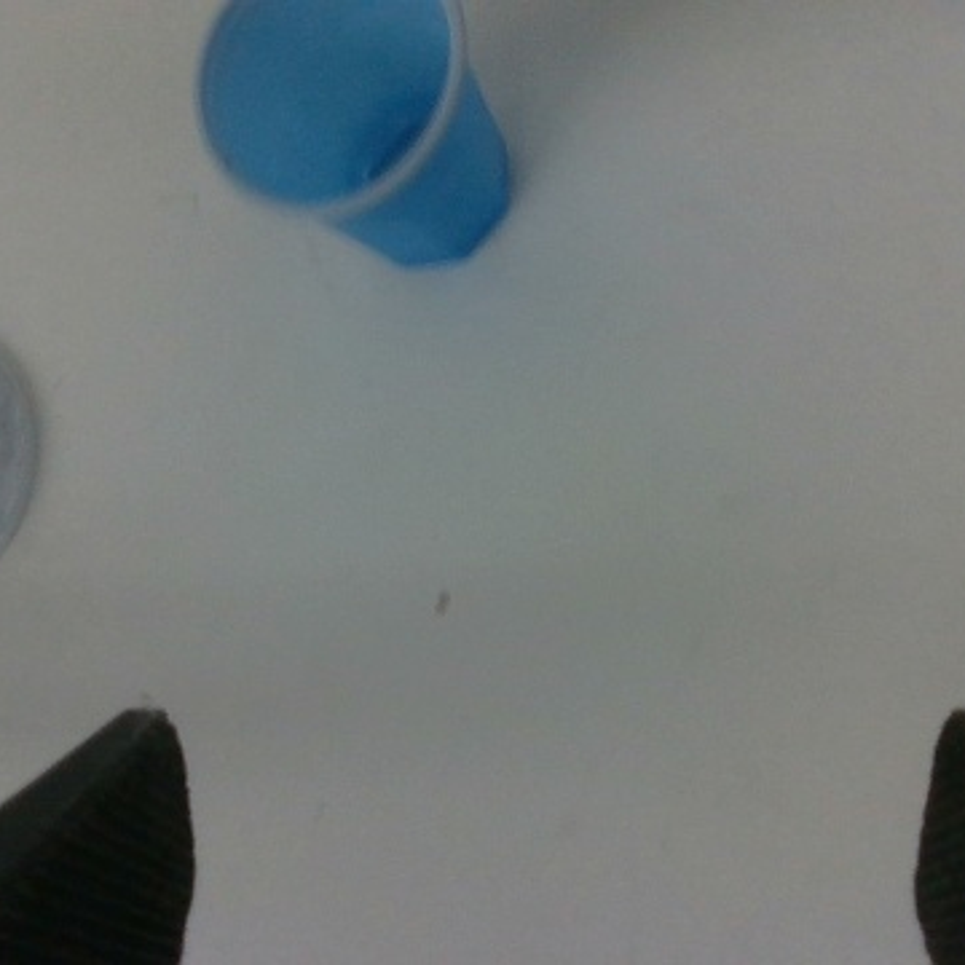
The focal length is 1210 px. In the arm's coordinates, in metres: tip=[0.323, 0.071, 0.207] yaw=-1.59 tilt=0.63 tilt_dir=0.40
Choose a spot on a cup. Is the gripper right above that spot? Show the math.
Cup: pixel (352, 121)
Where the gripper would land: (745, 779)
Offset right in the image ≈ -0.097 m
Offset up in the image ≈ 0.181 m
Image right, in the arm's axes = (cos(yaw), sin(yaw)) = (cos(-1.59), sin(-1.59)) = (-0.019, -1.000)
Image up, in the arm's axes = (-sin(yaw), cos(yaw)) = (1.000, -0.019)
Move = offset right · image right + offset up · image up = -0.097 · (-0.019, -1.000) + 0.181 · (1.000, -0.019) = (0.183, 0.094) m
New position = tip + move = (0.323, 0.071) + (0.183, 0.094) = (0.506, 0.165) m
Length of the move = √(0.183² + 0.094²) = 0.206 m
Lined up (within 0.02 m)? 0.206 ≥ 0.02, so no
